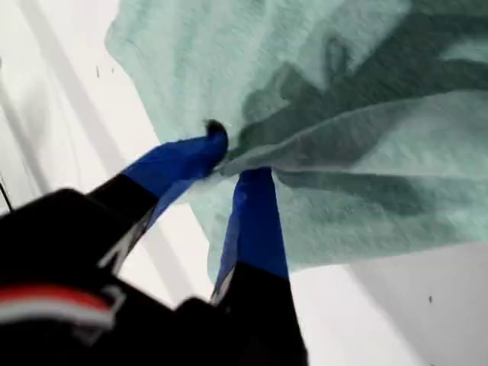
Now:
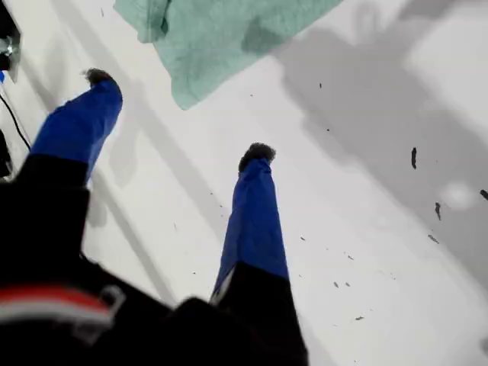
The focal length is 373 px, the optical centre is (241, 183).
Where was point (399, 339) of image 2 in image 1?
out of view
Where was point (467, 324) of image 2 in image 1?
out of view
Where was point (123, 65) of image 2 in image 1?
[118, 161]
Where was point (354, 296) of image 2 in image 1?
out of view
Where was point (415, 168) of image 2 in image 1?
out of view
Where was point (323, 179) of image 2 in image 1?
out of view
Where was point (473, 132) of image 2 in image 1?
out of view
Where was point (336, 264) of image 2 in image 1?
out of view
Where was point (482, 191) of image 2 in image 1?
out of view
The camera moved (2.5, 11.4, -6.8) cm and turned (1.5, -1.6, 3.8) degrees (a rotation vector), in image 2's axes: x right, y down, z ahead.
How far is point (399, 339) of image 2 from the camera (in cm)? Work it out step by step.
Match in image 1: out of view, so can't triangulate
Estimated depth: about 24.7 cm
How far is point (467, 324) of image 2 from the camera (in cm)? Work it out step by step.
Match in image 1: out of view, so can't triangulate
Estimated depth: about 21.4 cm
